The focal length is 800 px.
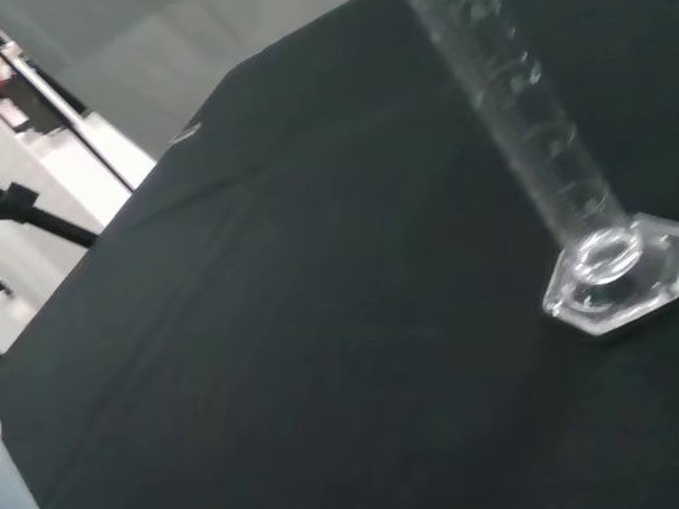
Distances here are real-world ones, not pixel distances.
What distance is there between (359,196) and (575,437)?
281mm

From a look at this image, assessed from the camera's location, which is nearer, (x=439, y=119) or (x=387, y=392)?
(x=387, y=392)

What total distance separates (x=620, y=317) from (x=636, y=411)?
0.147ft

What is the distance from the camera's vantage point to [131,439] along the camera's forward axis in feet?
1.566

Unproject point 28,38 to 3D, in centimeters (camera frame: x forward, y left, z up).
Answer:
(170.6, 65.3, 45.6)

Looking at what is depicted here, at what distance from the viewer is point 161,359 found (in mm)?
533

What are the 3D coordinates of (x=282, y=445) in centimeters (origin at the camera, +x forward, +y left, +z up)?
(38.4, 2.7, -9.1)

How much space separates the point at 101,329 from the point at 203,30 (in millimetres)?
973

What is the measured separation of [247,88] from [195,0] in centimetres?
59.3

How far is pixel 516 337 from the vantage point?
0.339 meters

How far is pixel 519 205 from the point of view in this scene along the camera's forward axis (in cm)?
41.0

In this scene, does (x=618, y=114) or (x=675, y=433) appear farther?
(x=618, y=114)

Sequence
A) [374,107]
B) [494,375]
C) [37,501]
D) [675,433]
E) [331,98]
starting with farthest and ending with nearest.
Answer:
[331,98] > [374,107] > [37,501] > [494,375] > [675,433]

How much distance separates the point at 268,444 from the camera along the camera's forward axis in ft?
1.284

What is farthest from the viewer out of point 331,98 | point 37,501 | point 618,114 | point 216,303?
point 331,98

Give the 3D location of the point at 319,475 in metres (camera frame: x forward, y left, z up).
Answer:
(0.352, 0.009, -0.097)

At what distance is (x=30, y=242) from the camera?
9.813 feet

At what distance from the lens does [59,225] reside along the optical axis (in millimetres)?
857

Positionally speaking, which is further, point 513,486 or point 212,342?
point 212,342

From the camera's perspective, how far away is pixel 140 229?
77.3cm

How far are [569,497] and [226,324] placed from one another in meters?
0.289

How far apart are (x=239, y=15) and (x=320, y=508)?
121.8cm

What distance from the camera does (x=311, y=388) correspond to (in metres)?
0.403
